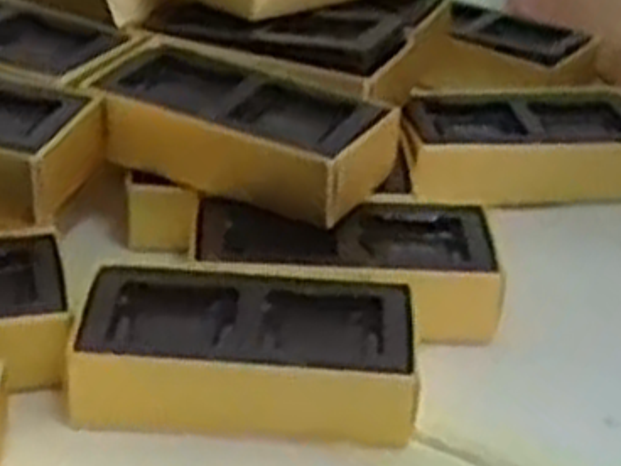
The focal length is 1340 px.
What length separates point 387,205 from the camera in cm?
53.1

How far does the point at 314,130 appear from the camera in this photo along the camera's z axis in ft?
1.758

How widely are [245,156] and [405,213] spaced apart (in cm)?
7.1

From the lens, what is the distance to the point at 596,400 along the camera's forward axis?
47.9 cm

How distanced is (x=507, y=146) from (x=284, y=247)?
0.127 meters

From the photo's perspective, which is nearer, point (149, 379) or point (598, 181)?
point (149, 379)

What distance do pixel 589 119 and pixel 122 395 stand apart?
0.270 meters

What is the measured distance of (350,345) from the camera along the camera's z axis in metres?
0.458

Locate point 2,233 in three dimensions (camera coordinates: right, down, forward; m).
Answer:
(-0.111, 0.000, 0.490)

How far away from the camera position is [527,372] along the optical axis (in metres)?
0.486

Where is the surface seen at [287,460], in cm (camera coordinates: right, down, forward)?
(-0.7, 7.4, 44.1)

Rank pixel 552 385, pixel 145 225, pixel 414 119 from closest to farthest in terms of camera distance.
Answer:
pixel 552 385 → pixel 145 225 → pixel 414 119

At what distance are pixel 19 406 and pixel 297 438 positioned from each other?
0.094m

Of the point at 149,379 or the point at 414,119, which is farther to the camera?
the point at 414,119

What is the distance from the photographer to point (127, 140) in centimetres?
52.7

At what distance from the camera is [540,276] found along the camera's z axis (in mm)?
519

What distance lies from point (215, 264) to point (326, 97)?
0.292ft

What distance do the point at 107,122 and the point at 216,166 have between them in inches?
1.99

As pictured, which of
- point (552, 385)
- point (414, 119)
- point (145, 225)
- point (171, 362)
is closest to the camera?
point (171, 362)

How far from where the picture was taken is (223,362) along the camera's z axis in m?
0.437

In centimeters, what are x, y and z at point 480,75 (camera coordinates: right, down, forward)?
(8.4, -7.8, 66.0)

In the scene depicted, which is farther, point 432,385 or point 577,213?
point 577,213

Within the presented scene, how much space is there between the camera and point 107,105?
52.4cm
